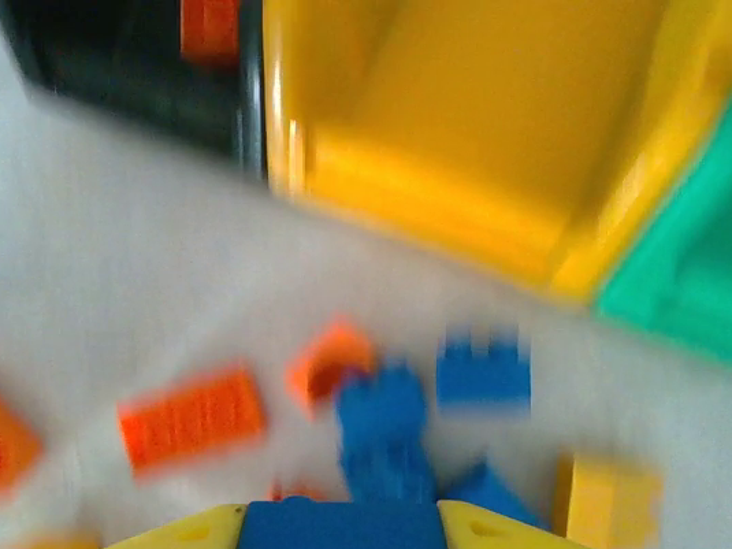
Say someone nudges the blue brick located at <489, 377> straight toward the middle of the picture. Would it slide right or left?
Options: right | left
left
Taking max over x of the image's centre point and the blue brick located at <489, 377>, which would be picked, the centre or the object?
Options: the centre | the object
the object
